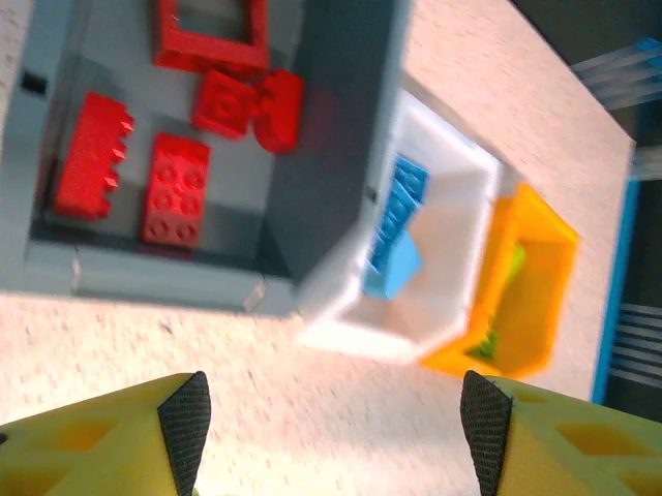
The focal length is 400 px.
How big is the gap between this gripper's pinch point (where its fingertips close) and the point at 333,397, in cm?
26.2

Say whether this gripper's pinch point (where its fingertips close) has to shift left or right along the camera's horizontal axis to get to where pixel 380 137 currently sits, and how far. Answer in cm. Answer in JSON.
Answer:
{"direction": "right", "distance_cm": 2.4}

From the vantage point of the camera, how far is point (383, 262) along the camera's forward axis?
30.1cm

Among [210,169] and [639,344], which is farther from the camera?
[639,344]

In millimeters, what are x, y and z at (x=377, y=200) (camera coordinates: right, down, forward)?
(23, -23, 204)

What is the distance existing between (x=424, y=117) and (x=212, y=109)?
14.0cm

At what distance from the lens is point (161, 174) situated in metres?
0.233

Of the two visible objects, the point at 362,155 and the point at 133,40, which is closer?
the point at 362,155

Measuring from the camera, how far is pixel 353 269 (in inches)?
9.73

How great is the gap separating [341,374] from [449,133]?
0.212 metres

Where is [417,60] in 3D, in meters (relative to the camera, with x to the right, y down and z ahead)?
(0.081, -0.176, 0.377)

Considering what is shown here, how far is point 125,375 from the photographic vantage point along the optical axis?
0.247 meters

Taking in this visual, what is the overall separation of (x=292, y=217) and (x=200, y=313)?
9.2cm

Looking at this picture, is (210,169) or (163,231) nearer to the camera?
(163,231)

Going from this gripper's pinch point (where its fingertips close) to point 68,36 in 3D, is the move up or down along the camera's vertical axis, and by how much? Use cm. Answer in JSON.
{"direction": "up", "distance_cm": 10.4}

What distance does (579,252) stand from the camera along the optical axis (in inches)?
22.73

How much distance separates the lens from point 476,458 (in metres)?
0.086

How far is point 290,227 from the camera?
0.255 meters

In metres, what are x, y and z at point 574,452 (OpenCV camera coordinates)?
(0.036, 0.030, 0.058)

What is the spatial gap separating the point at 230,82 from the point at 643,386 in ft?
2.431

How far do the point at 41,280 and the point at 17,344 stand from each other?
6.8cm

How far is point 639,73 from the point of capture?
52.2 centimetres

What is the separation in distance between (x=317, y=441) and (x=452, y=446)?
7.18 inches

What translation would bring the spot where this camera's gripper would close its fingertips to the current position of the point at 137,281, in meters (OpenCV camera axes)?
(-0.097, -0.017, 0.104)

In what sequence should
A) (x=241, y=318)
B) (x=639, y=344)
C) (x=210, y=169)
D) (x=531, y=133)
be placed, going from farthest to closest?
(x=639, y=344) → (x=531, y=133) → (x=241, y=318) → (x=210, y=169)

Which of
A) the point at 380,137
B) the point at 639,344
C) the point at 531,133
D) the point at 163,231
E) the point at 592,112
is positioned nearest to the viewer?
the point at 380,137

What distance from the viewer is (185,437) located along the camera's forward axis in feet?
0.263
